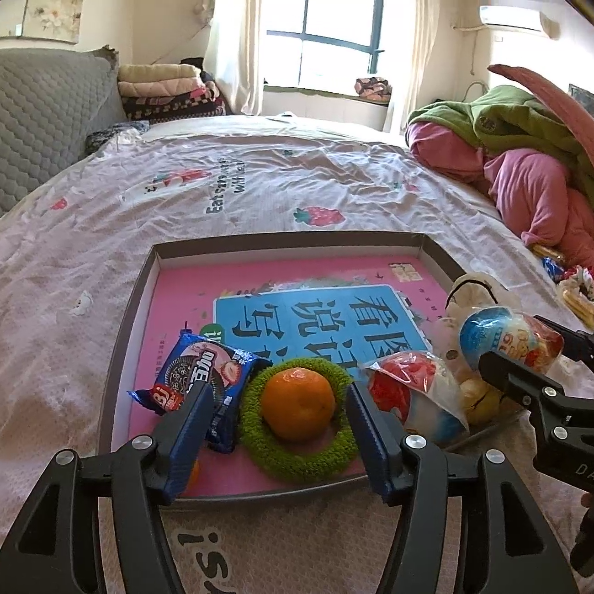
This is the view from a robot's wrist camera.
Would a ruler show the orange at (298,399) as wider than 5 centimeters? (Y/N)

N

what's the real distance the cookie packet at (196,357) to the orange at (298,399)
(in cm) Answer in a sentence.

Measured in 3D, the distance from the cookie packet at (196,357) to the orange at (298,399) is 6.7 centimeters.

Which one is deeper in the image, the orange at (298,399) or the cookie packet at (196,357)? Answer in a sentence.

From the camera's viewpoint, the farther of the cookie packet at (196,357) and the orange at (298,399) is the cookie packet.

